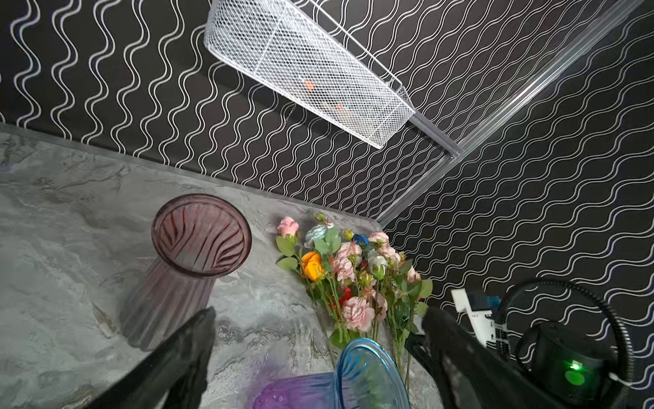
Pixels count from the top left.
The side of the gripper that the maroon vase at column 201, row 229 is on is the left.
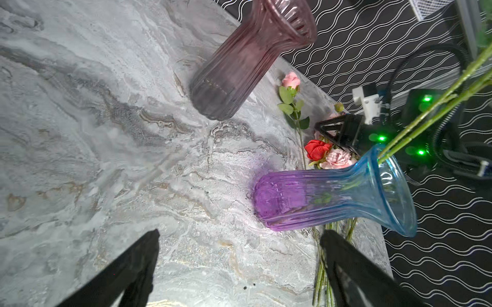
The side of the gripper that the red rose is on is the right.
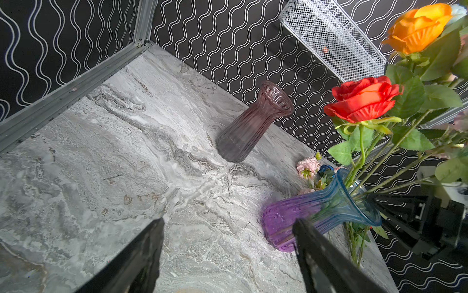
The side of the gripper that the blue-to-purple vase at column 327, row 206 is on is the right.
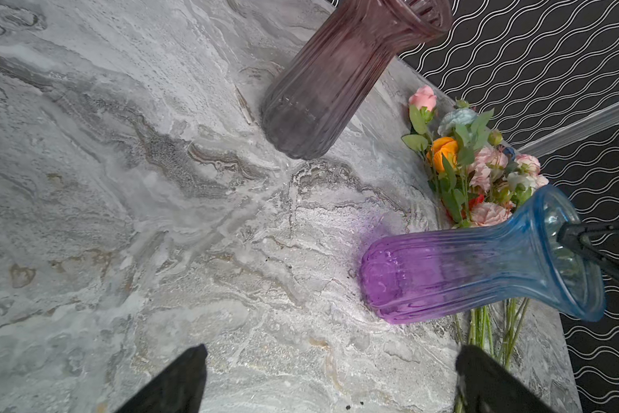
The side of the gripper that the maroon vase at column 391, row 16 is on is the right.
